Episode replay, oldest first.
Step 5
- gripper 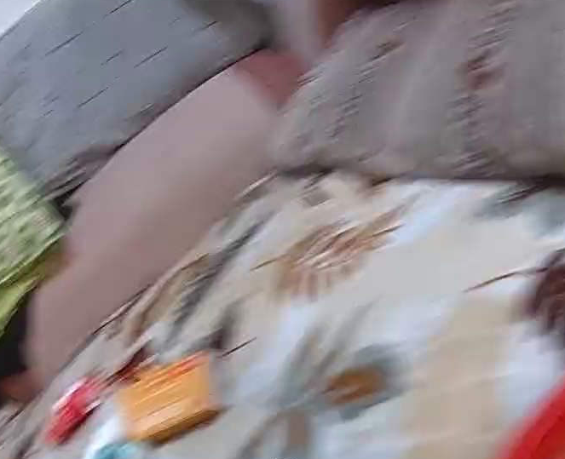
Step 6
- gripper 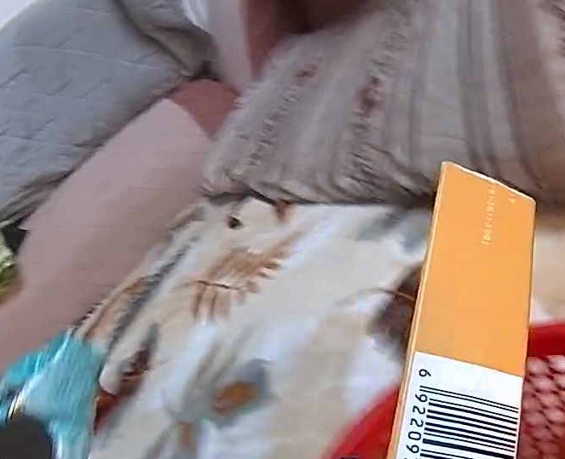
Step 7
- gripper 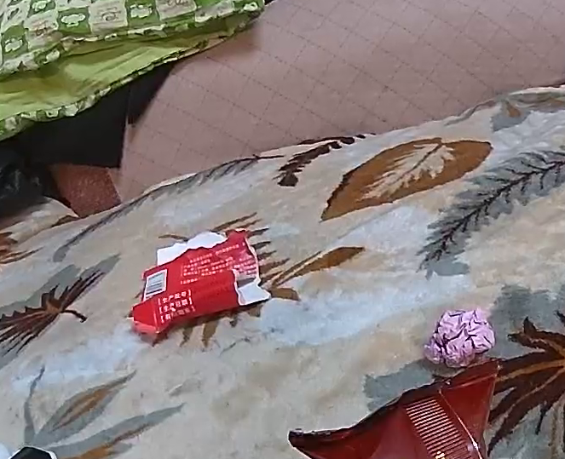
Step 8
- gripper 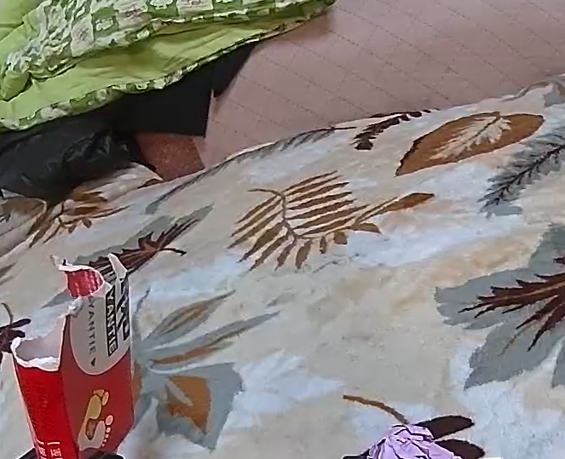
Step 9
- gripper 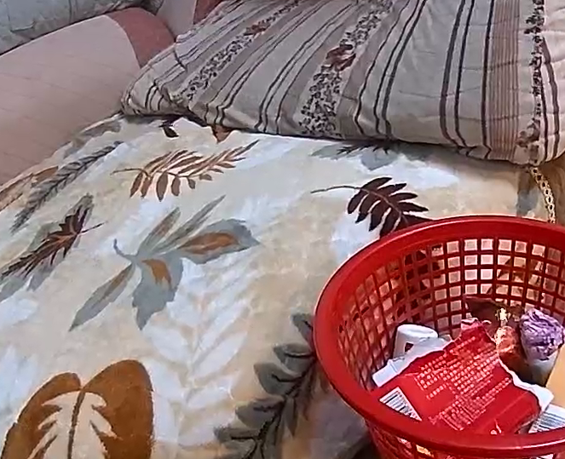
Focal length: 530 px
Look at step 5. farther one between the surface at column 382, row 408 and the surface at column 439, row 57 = surface at column 439, row 57
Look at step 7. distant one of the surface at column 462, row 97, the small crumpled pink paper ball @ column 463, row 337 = surface at column 462, row 97
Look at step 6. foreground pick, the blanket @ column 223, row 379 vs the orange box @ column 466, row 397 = orange box
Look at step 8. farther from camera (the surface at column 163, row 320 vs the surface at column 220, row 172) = surface at column 220, row 172
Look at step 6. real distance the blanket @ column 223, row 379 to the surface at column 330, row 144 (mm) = 283
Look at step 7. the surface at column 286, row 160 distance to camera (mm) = 528
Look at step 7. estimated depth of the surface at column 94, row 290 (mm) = 398
